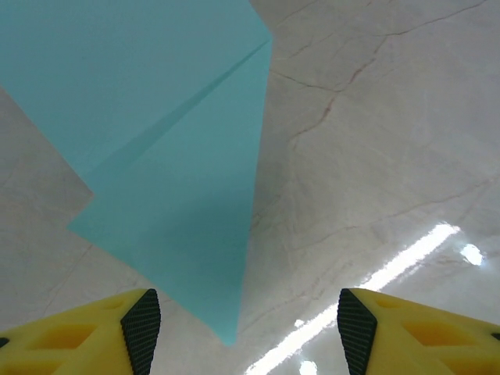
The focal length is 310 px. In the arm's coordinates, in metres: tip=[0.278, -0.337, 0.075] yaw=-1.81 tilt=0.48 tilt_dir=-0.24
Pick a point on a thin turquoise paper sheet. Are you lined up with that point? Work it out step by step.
Thin turquoise paper sheet: pixel (144, 90)
Where the gripper would land: (247, 264)
Gap right in the picture ≈ -0.048 m
Gap up in the picture ≈ 0.083 m
Picture right, in the arm's axes = (cos(yaw), sin(yaw)) = (cos(-1.81), sin(-1.81)) = (-0.237, -0.972)
Picture up, in the arm's axes = (-sin(yaw), cos(yaw)) = (0.972, -0.237)
Move = gap right × picture right + gap up × picture up = -0.048 × (-0.237, -0.972) + 0.083 × (0.972, -0.237) = (0.092, 0.027) m
New position = tip + move = (0.278, -0.337) + (0.092, 0.027) = (0.370, -0.310) m
Length of the move = √(0.092² + 0.027²) = 0.096 m
Lined up (within 0.02 m)? 0.096 ≥ 0.02, so no
